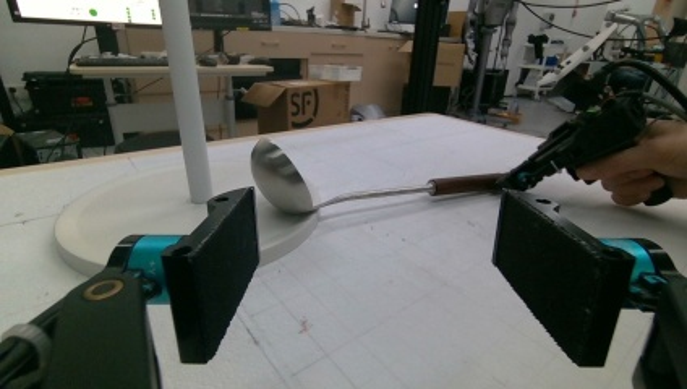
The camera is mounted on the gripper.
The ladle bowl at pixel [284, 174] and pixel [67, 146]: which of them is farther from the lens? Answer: pixel [67, 146]
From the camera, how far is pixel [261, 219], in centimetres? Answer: around 28.6 cm
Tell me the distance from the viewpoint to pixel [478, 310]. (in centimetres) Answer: around 21.8 cm
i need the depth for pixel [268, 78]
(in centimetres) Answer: around 268.9 cm
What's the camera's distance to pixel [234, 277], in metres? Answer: around 0.086 m
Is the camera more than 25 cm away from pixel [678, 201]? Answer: yes
